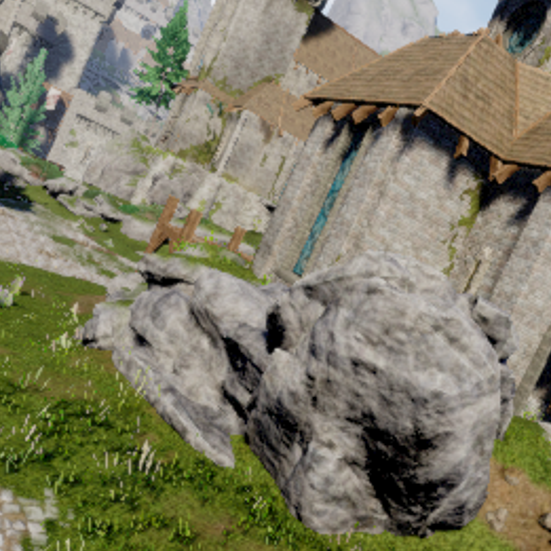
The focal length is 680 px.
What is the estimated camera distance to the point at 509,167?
17473mm

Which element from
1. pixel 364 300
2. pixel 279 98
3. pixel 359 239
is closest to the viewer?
pixel 364 300

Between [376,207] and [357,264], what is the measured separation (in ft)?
15.7

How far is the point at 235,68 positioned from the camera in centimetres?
5772

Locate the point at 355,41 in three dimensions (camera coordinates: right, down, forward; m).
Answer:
(7.86, -21.70, 64.02)

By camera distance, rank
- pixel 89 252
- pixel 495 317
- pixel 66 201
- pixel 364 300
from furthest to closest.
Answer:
pixel 66 201 > pixel 89 252 > pixel 495 317 > pixel 364 300

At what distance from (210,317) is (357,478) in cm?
587

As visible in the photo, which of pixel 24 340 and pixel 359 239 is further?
pixel 24 340

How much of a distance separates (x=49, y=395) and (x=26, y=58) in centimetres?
7458

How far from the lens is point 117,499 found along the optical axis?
12.4 metres

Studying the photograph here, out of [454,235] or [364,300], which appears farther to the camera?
[454,235]

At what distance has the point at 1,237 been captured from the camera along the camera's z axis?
3227 cm

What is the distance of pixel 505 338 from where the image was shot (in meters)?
13.0

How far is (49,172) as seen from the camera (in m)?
52.2

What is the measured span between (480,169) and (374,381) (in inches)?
350

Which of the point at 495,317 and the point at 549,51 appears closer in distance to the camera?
the point at 495,317

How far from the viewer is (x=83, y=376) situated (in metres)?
17.3

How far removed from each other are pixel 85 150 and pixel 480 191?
7187 cm

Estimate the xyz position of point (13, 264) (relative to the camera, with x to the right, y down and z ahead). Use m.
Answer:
(-9.92, -0.32, 27.90)

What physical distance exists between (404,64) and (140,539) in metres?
15.1

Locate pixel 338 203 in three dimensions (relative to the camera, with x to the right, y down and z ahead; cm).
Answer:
(189, -200, 1916)

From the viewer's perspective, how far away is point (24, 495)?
1171cm

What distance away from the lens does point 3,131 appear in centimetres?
6235
